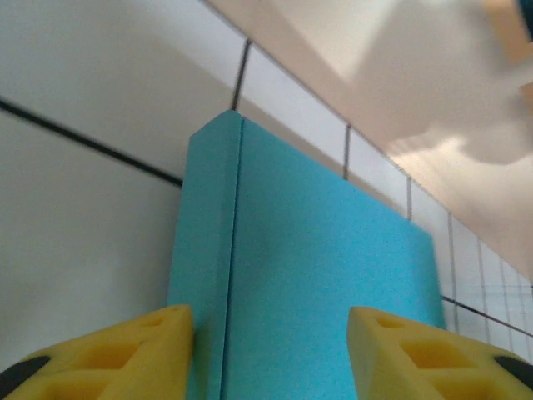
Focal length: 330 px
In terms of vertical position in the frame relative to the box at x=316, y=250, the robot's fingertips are further down.
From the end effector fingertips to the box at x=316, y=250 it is 1.8 in.
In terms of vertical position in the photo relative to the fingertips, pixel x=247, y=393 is further down.
